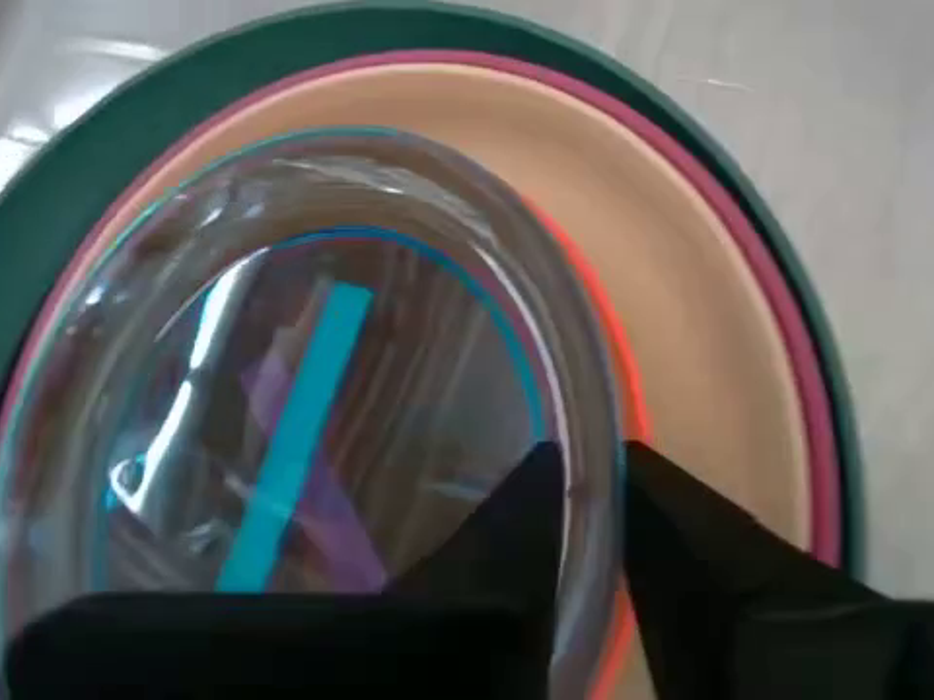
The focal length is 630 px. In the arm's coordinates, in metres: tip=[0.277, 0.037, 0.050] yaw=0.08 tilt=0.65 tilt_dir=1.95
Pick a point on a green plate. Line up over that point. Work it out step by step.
Green plate: pixel (0, 279)
Spot straight below the gripper: (615, 488)
Offset right in the image ≈ -0.160 m
Offset up in the image ≈ 0.055 m
Image right, in the arm's axes = (cos(yaw), sin(yaw)) = (cos(0.08), sin(0.08)) = (0.997, 0.080)
Image up, in the arm's axes = (-sin(yaw), cos(yaw)) = (-0.080, 0.997)
Move = offset right × image right + offset up × image up = -0.160 × (0.997, 0.080) + 0.055 × (-0.080, 0.997) = (-0.164, 0.042) m
Target = tip + move = (0.277, 0.037) + (-0.164, 0.042) = (0.113, 0.079) m
Distance to move = √((-0.164)² + 0.042²) = 0.169 m
Lined up to begin with (within 0.02 m)? 0.169 ≥ 0.02, so no
